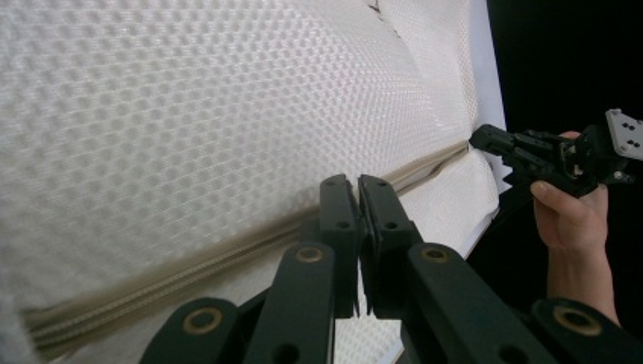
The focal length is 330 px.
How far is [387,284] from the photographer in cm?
7.9

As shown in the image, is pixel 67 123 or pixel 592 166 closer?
pixel 67 123

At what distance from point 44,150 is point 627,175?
41.9cm

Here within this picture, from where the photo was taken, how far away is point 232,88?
4.97 inches

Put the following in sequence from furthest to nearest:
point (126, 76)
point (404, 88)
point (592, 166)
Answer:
point (592, 166), point (404, 88), point (126, 76)

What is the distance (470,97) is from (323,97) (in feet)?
0.823

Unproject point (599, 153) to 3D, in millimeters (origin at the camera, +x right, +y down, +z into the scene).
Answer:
(263, -27, 308)

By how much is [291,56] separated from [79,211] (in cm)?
10.6

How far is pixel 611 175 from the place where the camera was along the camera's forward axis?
12.06 inches

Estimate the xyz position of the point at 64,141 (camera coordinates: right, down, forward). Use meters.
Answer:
(-0.068, -0.011, 0.087)

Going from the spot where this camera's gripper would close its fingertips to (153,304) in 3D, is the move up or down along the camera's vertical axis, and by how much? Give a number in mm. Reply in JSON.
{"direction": "down", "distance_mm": 22}

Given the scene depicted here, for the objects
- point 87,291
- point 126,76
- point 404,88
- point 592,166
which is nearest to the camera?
point 87,291

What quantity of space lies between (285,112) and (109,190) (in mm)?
76

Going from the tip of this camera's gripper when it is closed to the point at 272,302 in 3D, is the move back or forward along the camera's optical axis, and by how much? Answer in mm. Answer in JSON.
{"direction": "back", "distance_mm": 57}

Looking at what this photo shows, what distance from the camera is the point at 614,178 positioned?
0.305 m

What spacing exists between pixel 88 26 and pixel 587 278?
0.486 metres

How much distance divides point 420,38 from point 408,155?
0.363ft

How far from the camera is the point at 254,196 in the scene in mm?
103

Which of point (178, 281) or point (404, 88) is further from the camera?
point (404, 88)

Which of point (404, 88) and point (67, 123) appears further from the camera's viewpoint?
point (404, 88)

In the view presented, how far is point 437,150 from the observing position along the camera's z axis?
0.272m

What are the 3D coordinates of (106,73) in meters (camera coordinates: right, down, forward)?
(-0.064, -0.032, 0.097)

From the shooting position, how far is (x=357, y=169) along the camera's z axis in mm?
176

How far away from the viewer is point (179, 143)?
105mm

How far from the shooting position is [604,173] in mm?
314

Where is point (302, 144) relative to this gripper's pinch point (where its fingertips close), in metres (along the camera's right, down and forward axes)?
(-0.018, -0.024, 0.033)

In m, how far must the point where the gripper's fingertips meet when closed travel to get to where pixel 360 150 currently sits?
0.071
